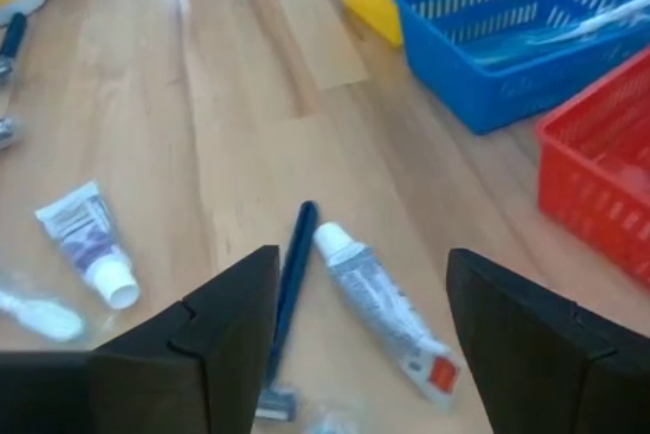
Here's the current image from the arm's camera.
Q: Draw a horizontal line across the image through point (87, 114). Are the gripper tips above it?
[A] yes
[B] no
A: B
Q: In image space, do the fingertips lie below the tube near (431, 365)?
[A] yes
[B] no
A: B
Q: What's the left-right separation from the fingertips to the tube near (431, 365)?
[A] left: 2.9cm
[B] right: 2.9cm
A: B
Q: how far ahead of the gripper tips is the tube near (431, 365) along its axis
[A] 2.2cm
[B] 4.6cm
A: B
